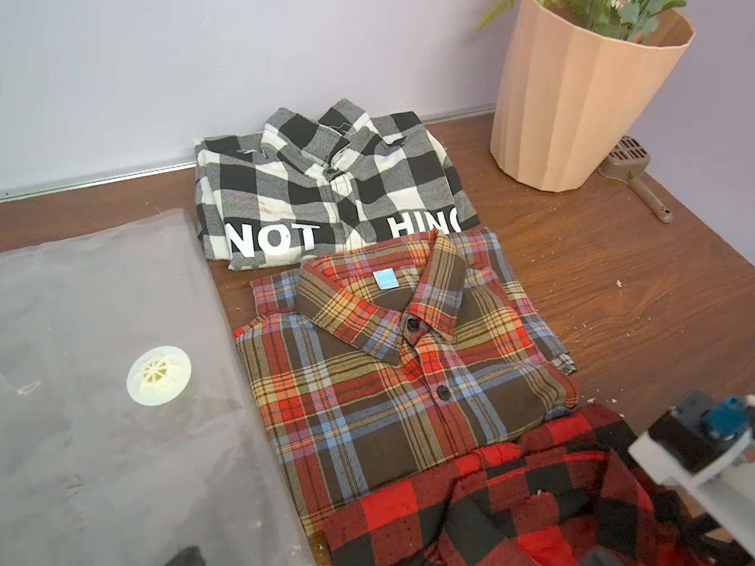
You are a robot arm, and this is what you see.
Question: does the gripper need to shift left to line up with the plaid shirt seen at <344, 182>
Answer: Yes

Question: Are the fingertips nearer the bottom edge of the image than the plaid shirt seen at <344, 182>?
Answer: Yes.

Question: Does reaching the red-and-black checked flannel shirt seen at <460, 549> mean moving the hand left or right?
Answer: Right, as far as I can tell.

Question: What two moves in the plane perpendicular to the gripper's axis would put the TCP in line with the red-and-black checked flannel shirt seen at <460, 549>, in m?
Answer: You'd move 0.049 meters right and 0.146 meters down.

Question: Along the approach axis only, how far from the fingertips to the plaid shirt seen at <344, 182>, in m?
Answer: 0.417 meters forward.

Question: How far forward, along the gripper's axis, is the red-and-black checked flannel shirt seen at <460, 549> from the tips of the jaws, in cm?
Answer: 10.4 centimeters along the approach axis.

